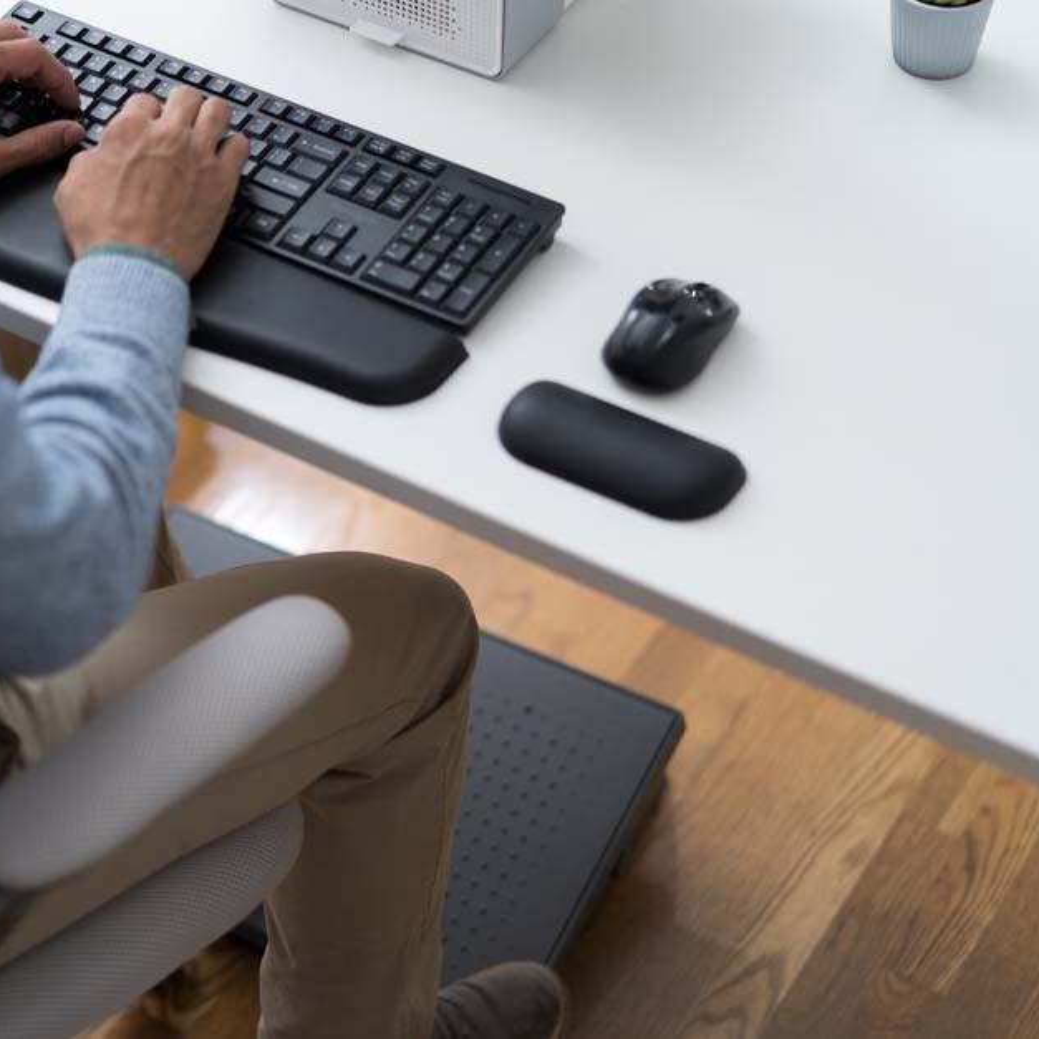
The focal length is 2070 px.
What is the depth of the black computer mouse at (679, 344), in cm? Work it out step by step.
Endpoints: (704, 282), (634, 389)
Physical size ≈ 6.7 cm
Apparent size = √((704 − 634)² + (389 − 282)²) = 128 px
Depth = focal length × physical size / apparent size = 2070 × 6.7 / 128 = 108.4 cm
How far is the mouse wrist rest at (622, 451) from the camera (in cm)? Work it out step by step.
Endpoints: (503, 409), (733, 501)
Physical size ≈ 12.5 cm
Apparent size = √((733 − 503)² + (501 − 409)²) = 248 px
Depth = focal length × physical size / apparent size = 2070 × 12.5 / 248 = 104.3 cm
